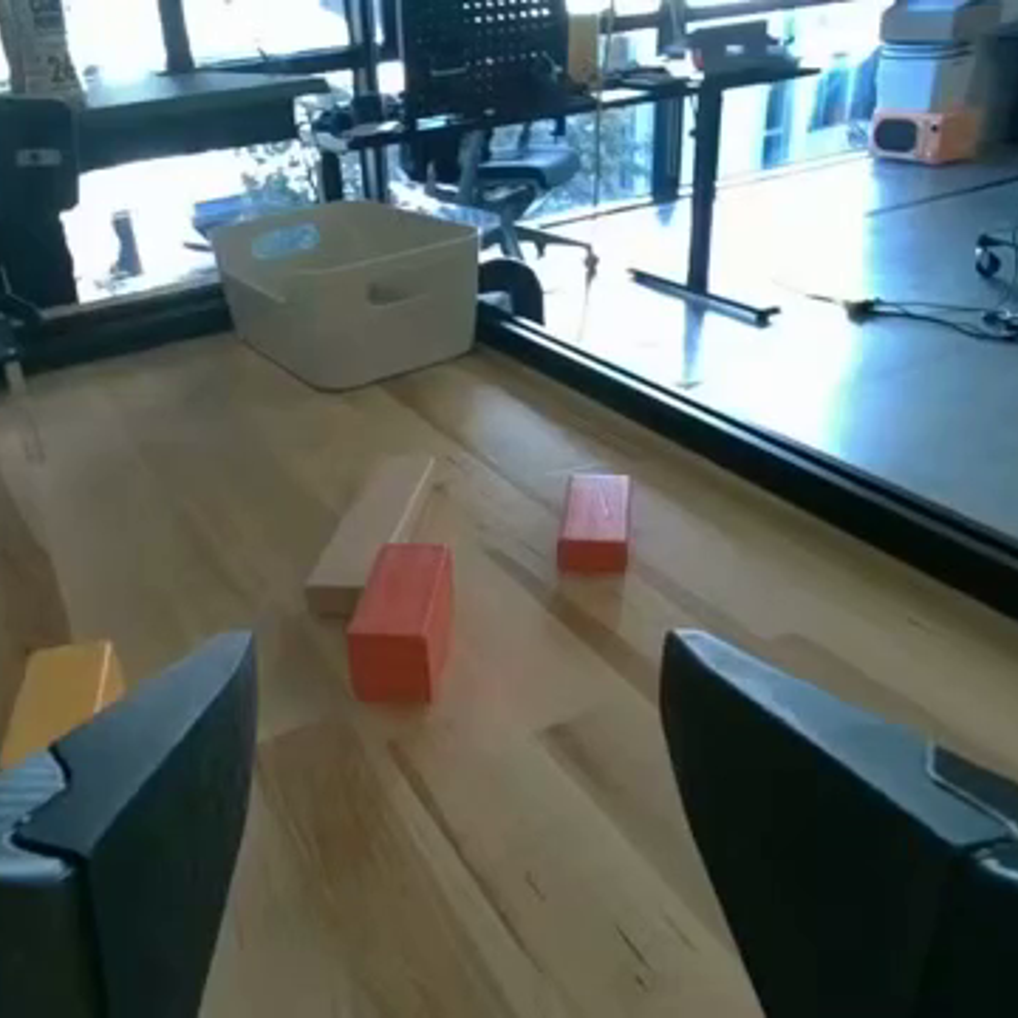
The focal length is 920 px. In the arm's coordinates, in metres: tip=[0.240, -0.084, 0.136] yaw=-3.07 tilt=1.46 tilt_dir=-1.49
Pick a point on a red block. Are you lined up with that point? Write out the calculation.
Red block: pixel (400, 634)
Where the gripper would land if it went straight down: below the image
Offset right in the image ≈ -0.017 m
Offset up in the image ≈ 0.178 m
Image right, in the arm's axes = (cos(yaw), sin(yaw)) = (cos(-3.07), sin(-3.07)) = (-0.997, -0.072)
Image up, in the arm's axes = (-sin(yaw), cos(yaw)) = (0.072, -0.997)
Move = offset right × image right + offset up × image up = -0.017 × (-0.997, -0.072) + 0.178 × (0.072, -0.997) = (0.030, -0.176) m
Goal = tip + move = (0.240, -0.084) + (0.030, -0.176) = (0.270, -0.260) m
Length of the move = √(0.030² + (-0.176)²) = 0.179 m
Lined up (within 0.02 m)? 0.179 ≥ 0.02, so no
